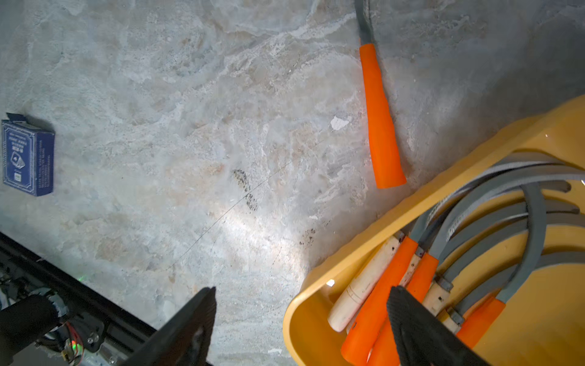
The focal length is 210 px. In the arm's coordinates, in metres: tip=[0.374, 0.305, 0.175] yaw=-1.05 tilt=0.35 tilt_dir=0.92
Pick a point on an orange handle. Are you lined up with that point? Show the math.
Orange handle: pixel (384, 153)
Where the gripper would land: (317, 203)
Error right in the image ≈ 0.074 m
Error up in the image ≈ 0.060 m
Image right, in the arm's axes = (cos(yaw), sin(yaw)) = (cos(-1.05), sin(-1.05)) = (0.498, -0.867)
Image up, in the arm's axes = (-sin(yaw), cos(yaw)) = (0.867, 0.498)
Move = error right × image right + error up × image up = 0.074 × (0.498, -0.867) + 0.060 × (0.867, 0.498) = (0.089, -0.034) m
New position = tip + move = (0.374, 0.305) + (0.089, -0.034) = (0.463, 0.271) m
Distance to move = √(0.089² + (-0.034)²) = 0.095 m
Lined up (within 0.02 m)? 0.095 ≥ 0.02, so no
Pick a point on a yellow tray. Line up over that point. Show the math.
Yellow tray: pixel (537, 333)
Where the gripper would land: (317, 203)
Error right in the image ≈ 0.260 m
Error up in the image ≈ -0.133 m
Image right, in the arm's axes = (cos(yaw), sin(yaw)) = (cos(-1.05), sin(-1.05)) = (0.498, -0.867)
Image up, in the arm's axes = (-sin(yaw), cos(yaw)) = (0.867, 0.498)
Move = error right × image right + error up × image up = 0.260 × (0.498, -0.867) + (-0.133) × (0.867, 0.498) = (0.014, -0.292) m
New position = tip + move = (0.374, 0.305) + (0.014, -0.292) = (0.388, 0.013) m
Distance to move = √(0.014² + (-0.292)²) = 0.292 m
Lined up to begin with (within 0.02 m)? 0.292 ≥ 0.02, so no
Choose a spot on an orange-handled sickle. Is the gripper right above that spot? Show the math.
Orange-handled sickle: pixel (476, 325)
Where the gripper would land: (317, 203)
Error right in the image ≈ 0.190 m
Error up in the image ≈ -0.126 m
Image right, in the arm's axes = (cos(yaw), sin(yaw)) = (cos(-1.05), sin(-1.05)) = (0.498, -0.867)
Image up, in the arm's axes = (-sin(yaw), cos(yaw)) = (0.867, 0.498)
Move = error right × image right + error up × image up = 0.190 × (0.498, -0.867) + (-0.126) × (0.867, 0.498) = (-0.015, -0.227) m
New position = tip + move = (0.374, 0.305) + (-0.015, -0.227) = (0.359, 0.078) m
Distance to move = √((-0.015)² + (-0.227)²) = 0.227 m
Lined up (within 0.02 m)? 0.227 ≥ 0.02, so no
